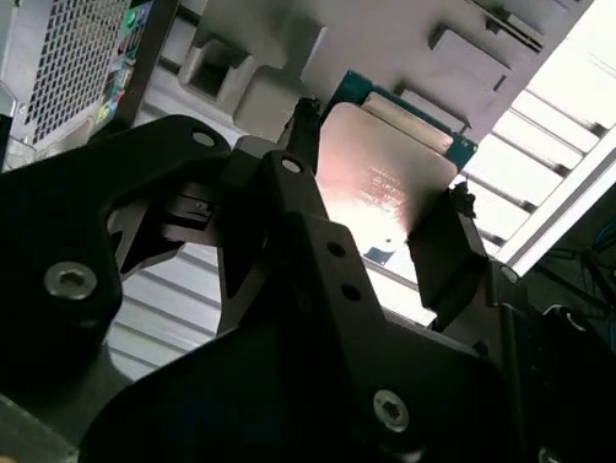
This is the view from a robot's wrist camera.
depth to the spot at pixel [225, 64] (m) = 0.33
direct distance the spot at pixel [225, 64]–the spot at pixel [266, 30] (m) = 0.04
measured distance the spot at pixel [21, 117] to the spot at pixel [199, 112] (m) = 0.16
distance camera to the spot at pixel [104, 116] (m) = 0.34
